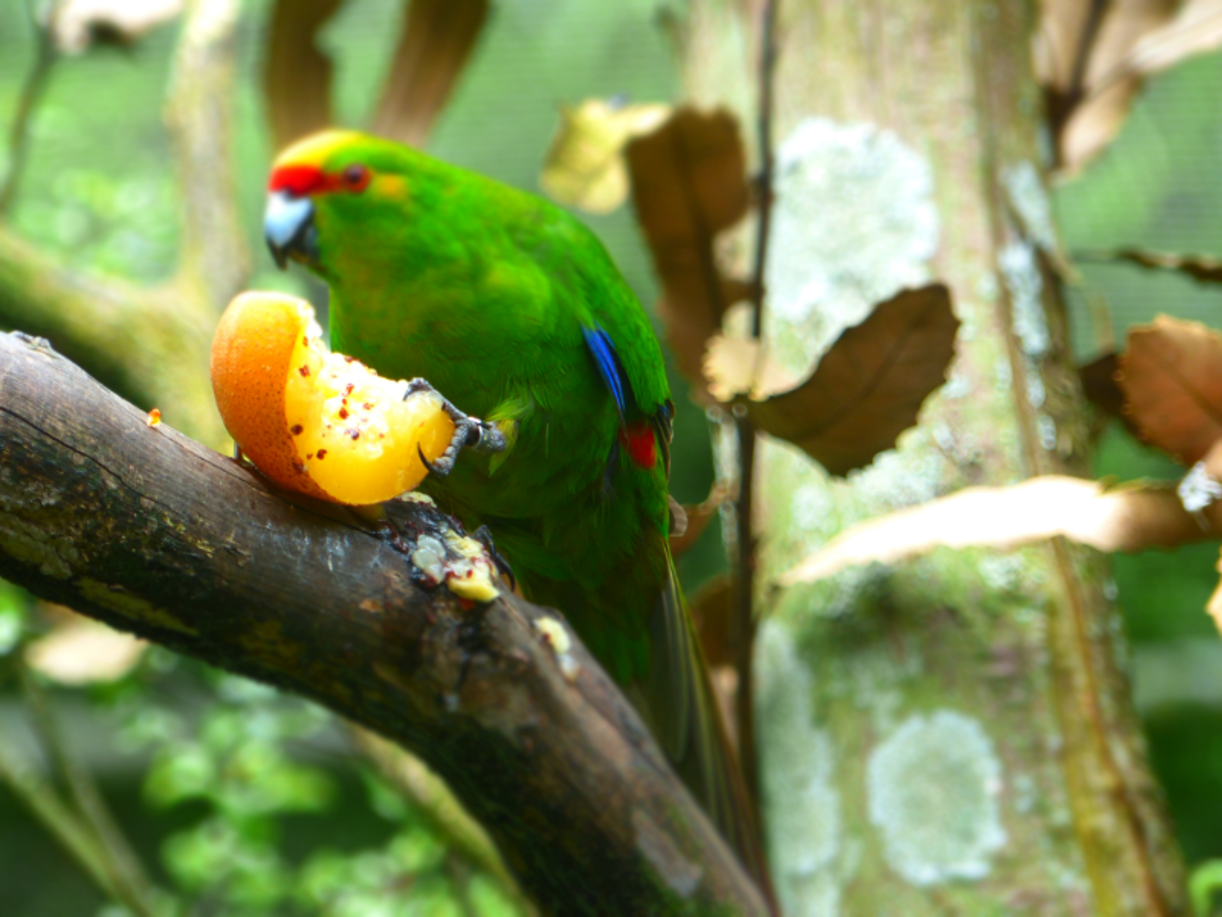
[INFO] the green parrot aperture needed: 7.8 cm.
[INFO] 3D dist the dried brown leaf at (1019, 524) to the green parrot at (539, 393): 13.4 cm.
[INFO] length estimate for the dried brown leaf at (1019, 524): 11.5 cm.
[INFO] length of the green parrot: 24.4 cm.
